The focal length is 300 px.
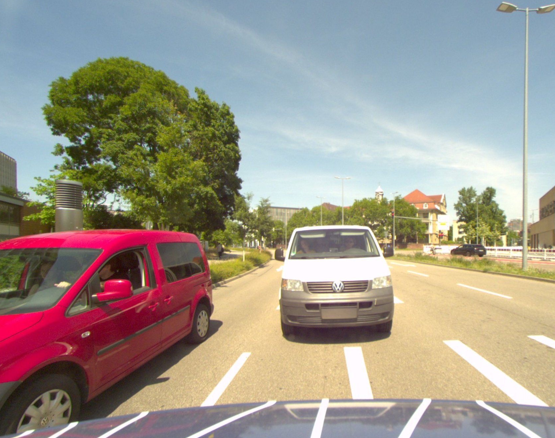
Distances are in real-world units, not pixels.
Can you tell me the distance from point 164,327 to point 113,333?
0.85 metres

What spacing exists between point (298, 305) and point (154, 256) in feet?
6.63

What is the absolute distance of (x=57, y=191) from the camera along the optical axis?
17973 mm

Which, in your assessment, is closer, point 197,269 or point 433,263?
point 197,269

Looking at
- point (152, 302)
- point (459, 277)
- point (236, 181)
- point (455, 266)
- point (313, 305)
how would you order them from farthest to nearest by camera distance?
point (236, 181)
point (455, 266)
point (459, 277)
point (313, 305)
point (152, 302)

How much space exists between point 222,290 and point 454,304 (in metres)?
8.39

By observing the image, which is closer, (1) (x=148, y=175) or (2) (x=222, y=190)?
(1) (x=148, y=175)

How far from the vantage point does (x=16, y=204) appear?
2617 centimetres

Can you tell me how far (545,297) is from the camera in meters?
7.30

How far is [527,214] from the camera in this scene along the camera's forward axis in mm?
11975

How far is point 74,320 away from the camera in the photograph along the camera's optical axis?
9.28ft

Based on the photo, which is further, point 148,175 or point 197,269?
point 148,175

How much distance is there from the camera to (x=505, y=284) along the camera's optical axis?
32.5 feet

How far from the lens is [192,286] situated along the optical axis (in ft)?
16.0

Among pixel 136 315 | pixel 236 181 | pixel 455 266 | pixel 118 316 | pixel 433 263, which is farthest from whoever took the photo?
pixel 236 181

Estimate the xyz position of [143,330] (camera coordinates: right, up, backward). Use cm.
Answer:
(-145, -126, -354)

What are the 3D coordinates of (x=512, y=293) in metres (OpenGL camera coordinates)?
(7.31, -2.28, -8.10)

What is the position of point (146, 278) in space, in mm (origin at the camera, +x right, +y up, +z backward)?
(-1523, -738, -3871)

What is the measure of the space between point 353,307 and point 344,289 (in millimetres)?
314

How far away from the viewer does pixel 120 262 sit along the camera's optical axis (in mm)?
3572

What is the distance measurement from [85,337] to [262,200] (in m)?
31.7

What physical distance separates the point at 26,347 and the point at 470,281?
13.0 metres

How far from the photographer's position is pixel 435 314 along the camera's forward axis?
20.8ft
